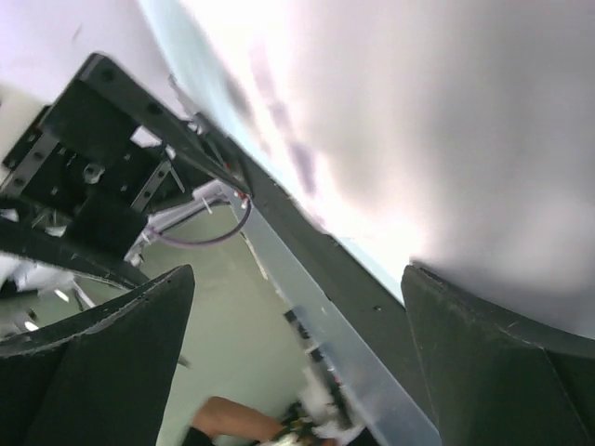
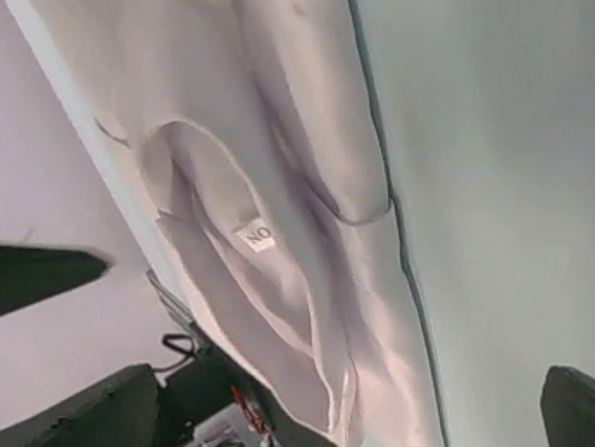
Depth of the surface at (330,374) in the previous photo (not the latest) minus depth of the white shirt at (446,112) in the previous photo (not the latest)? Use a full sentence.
The depth of the surface at (330,374) in the previous photo (not the latest) exceeds that of the white shirt at (446,112) in the previous photo (not the latest) by 72.8 cm.
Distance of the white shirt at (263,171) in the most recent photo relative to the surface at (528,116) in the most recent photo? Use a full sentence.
Measured in 3D, the distance from the surface at (528,116) in the most recent photo to the white shirt at (263,171) in the most recent photo is 10.1 cm.
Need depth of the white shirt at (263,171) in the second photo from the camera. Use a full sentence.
The camera sees the white shirt at (263,171) in the second photo at a depth of 22.6 cm.
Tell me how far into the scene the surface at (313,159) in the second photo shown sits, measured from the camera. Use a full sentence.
The surface at (313,159) in the second photo shown sits 21.9 cm from the camera.
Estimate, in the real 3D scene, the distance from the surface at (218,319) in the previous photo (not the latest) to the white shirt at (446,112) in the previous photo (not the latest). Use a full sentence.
The white shirt at (446,112) in the previous photo (not the latest) lies at a distance from the surface at (218,319) in the previous photo (not the latest) of about 173.3 cm.
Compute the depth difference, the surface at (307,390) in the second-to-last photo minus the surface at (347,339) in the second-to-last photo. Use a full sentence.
The surface at (307,390) in the second-to-last photo is more remote from the camera than the surface at (347,339) in the second-to-last photo by 59.2 cm.
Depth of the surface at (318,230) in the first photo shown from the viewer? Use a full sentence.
From the lens, the surface at (318,230) in the first photo shown is about 30.1 cm away.
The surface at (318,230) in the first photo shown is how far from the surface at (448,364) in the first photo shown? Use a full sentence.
Measured point to point, the surface at (448,364) in the first photo shown and the surface at (318,230) in the first photo shown are 20.2 cm apart.
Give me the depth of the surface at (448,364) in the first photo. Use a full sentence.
Looking through the camera, the surface at (448,364) in the first photo is about 10.4 cm away.
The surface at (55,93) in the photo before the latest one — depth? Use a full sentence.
The depth at the surface at (55,93) in the photo before the latest one is 64.5 cm.
